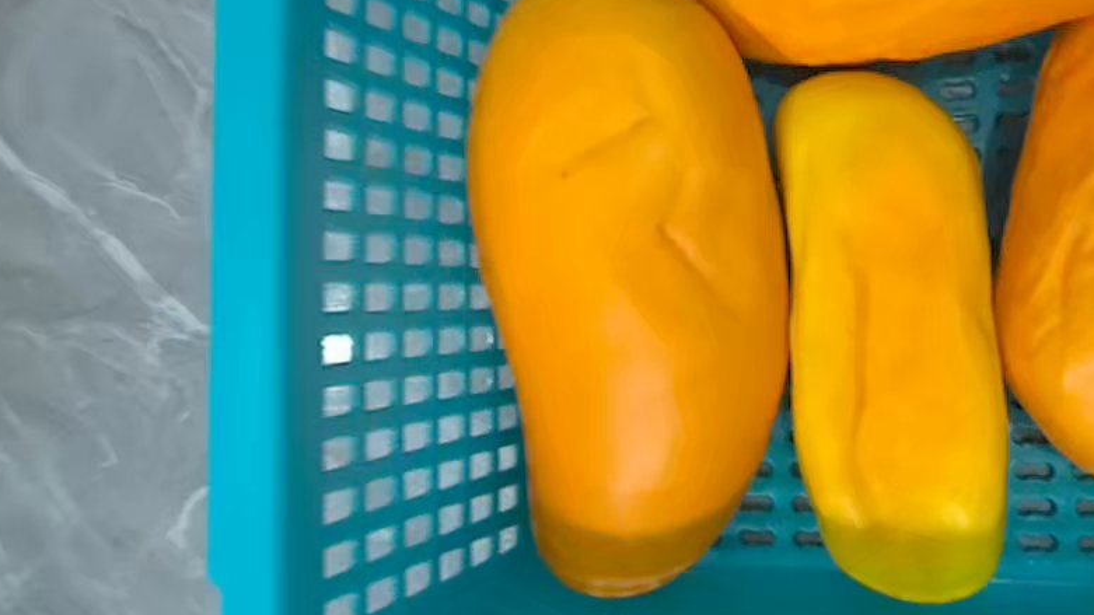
Q: How wide do my fingers need to spread to hold the yellow mango near (x=902, y=408)?
A: about 4.6 cm
Q: Give the depth of the yellow mango near (x=902, y=408) relative to the camera.
A: about 21.8 cm
